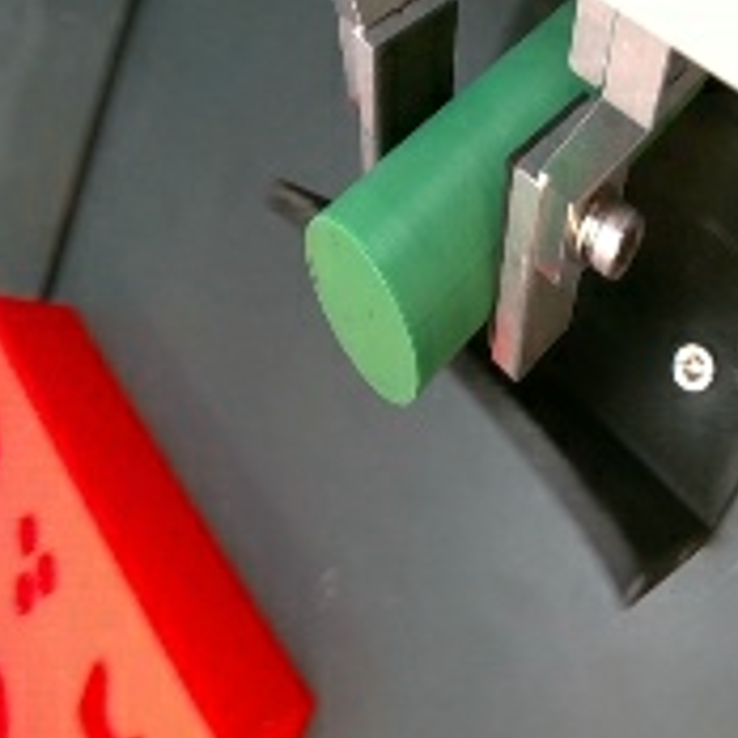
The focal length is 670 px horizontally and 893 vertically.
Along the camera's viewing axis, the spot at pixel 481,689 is 220 millimetres out.
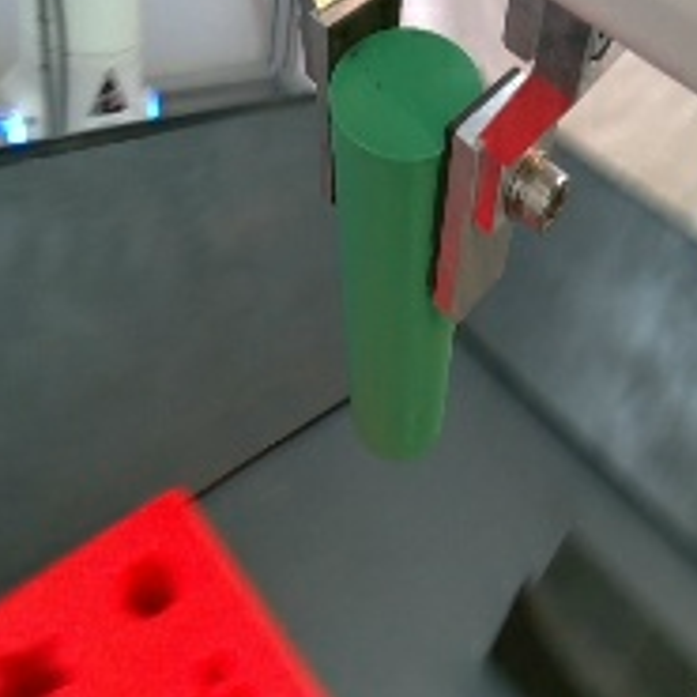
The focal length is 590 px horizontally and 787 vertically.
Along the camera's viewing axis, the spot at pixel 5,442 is 378 millimetres out.
